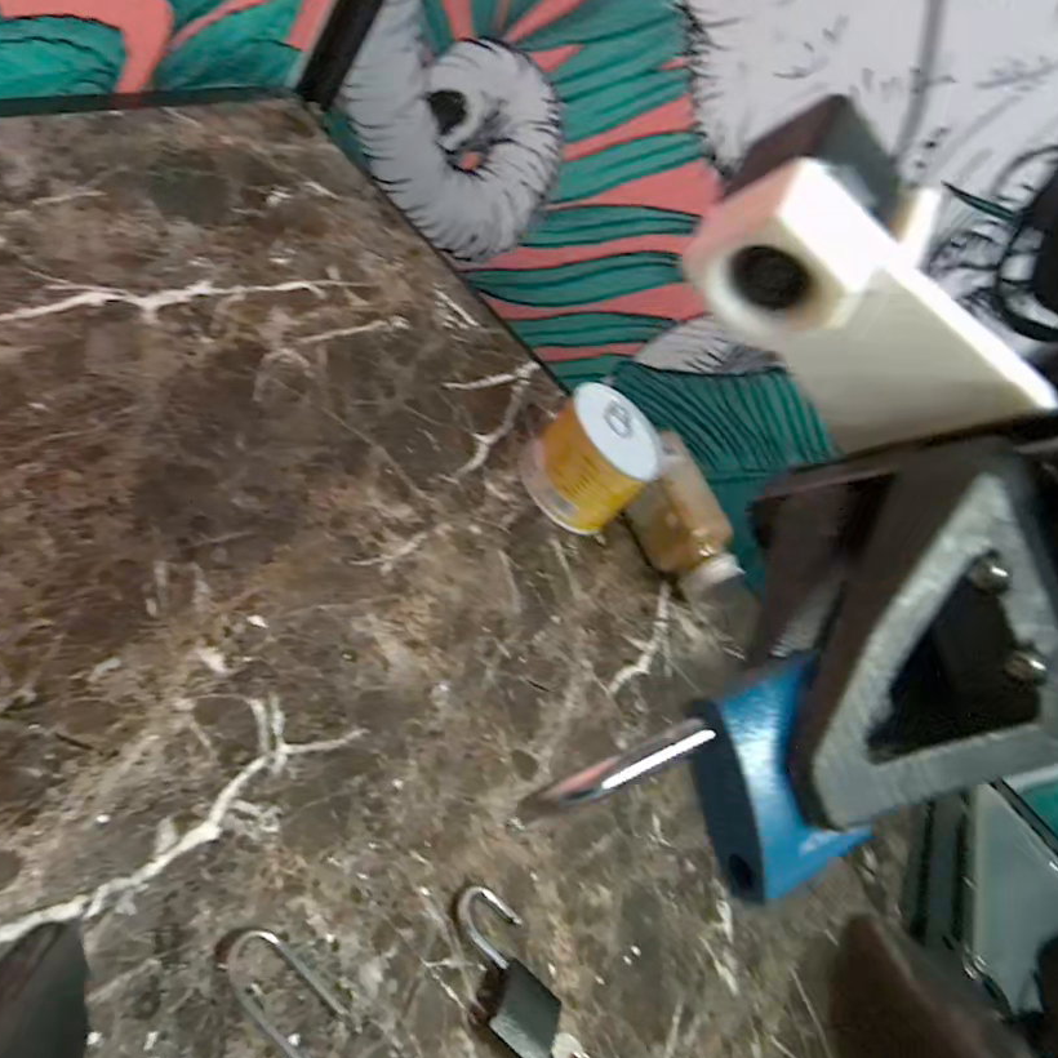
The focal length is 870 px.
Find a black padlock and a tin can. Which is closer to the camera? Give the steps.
Black padlock: pixel (523, 1008), depth: about 35.9 cm
Tin can: pixel (592, 454), depth: about 55.3 cm
Compare the depths: 35.9 < 55.3
Closer to the camera: black padlock
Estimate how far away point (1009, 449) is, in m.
0.19
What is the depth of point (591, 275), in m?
0.74
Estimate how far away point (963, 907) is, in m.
0.58
